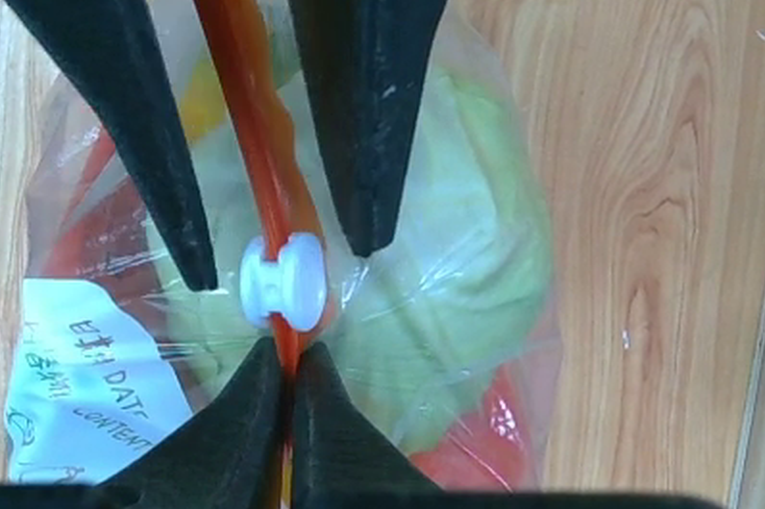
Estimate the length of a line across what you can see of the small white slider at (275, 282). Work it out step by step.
True span ~ 1.5 cm
Edge pixels: (241, 282), (325, 282)
Span in pixels = 325 - 241 = 84 px
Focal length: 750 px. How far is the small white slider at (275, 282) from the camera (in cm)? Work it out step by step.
Depth = focal length * true span / span in pixels = 750 * 1.5 / 84 = 13.4 cm
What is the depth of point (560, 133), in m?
0.353
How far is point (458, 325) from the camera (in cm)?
15.5
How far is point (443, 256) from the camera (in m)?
0.153
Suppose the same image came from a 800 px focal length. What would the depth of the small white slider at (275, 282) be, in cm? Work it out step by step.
Depth = focal length * true span / span in pixels = 800 * 1.5 / 84 = 14.3 cm
